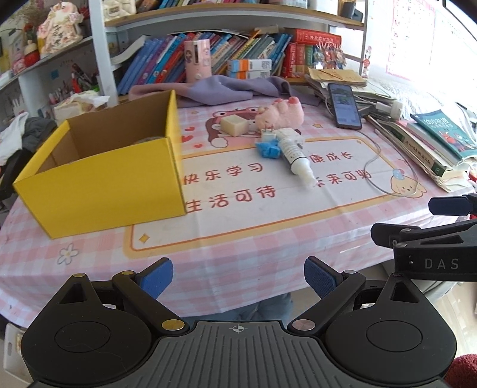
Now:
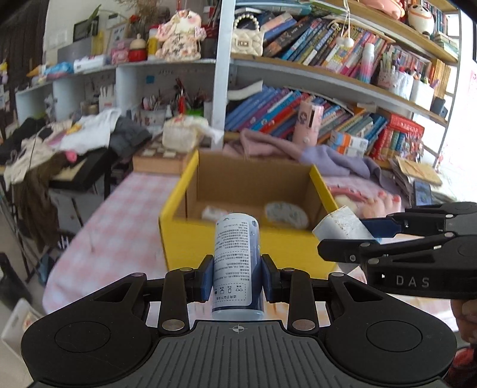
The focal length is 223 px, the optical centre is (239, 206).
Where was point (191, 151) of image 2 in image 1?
hidden
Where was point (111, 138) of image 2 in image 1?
[23, 140]
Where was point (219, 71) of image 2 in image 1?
[97, 43]
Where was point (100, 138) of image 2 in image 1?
[15, 144]
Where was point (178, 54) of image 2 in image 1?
[59, 44]
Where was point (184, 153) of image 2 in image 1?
hidden
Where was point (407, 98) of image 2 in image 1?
[304, 6]
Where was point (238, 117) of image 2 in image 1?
[130, 77]
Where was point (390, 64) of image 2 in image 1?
out of view
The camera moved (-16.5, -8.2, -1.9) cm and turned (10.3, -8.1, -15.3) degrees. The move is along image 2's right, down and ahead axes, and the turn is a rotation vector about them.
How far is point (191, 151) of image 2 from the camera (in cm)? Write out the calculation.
Same point in image 1: hidden, so can't triangulate
Depth by eye ≈ 58.5 cm
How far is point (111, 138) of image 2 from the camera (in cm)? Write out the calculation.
Same point in image 1: (23, 140)
Lens distortion: too large to triangulate
Depth by eye ≈ 60.1 cm
